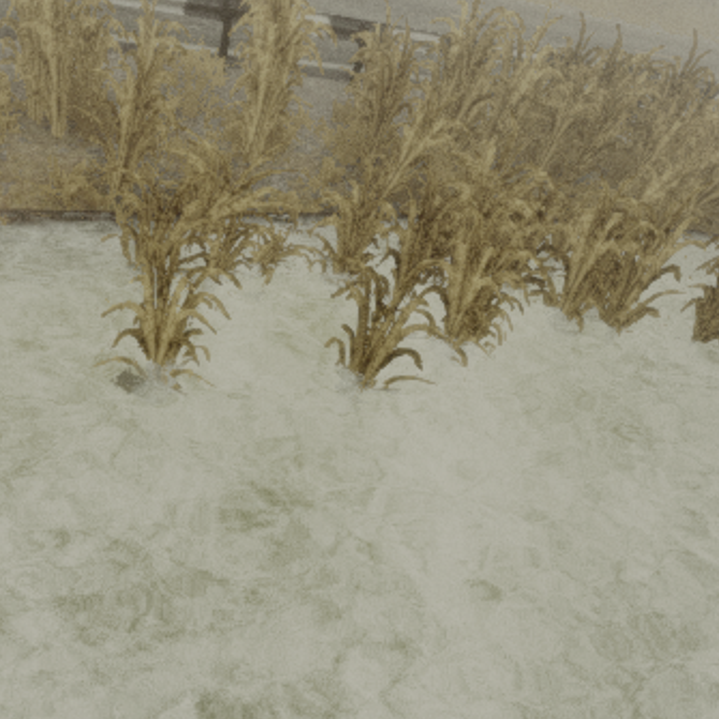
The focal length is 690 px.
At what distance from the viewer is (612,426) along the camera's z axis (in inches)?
269

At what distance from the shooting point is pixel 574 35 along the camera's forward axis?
55.9ft

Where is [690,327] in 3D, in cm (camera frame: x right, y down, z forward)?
(410, -40, 855)

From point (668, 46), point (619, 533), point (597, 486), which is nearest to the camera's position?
point (619, 533)

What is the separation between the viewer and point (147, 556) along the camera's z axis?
4.56m

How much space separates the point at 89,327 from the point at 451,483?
11.3 feet

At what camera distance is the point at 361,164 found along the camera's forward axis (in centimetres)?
825

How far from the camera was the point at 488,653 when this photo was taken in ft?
15.4

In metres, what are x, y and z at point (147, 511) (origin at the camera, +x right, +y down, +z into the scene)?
(-1.50, 1.08, 4.83)

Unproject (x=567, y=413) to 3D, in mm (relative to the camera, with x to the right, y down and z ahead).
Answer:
(2077, 539, 6856)

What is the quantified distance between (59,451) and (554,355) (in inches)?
201

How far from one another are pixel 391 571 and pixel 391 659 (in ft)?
2.20

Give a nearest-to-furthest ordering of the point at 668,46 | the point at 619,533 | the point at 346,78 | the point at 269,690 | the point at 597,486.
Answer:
1. the point at 269,690
2. the point at 619,533
3. the point at 597,486
4. the point at 346,78
5. the point at 668,46

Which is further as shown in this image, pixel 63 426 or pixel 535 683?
pixel 63 426

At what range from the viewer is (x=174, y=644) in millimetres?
4176

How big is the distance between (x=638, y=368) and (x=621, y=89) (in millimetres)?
4173

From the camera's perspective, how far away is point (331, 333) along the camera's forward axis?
22.9 feet

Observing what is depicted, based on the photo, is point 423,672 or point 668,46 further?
point 668,46

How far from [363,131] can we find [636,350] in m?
4.04

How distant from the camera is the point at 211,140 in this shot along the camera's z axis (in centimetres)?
773

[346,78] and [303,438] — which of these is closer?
[303,438]

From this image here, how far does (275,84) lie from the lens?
22.6 feet

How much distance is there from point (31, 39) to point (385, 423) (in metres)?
4.75
